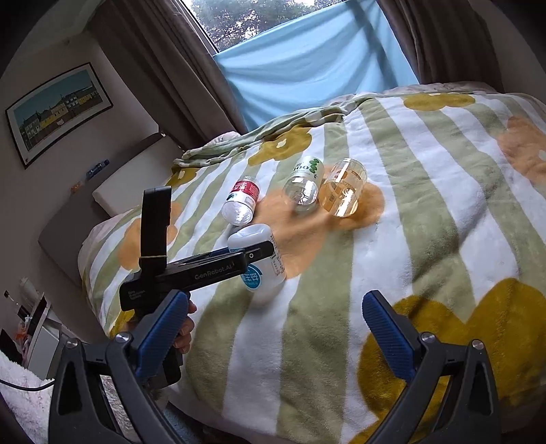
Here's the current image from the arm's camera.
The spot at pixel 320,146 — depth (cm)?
54.8

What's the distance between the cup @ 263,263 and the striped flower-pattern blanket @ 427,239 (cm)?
19.9

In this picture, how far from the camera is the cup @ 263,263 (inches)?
9.7

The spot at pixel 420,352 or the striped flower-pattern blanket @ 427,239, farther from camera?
striped flower-pattern blanket @ 427,239

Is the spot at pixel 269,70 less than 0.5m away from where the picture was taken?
No.

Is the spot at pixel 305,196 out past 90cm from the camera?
No.

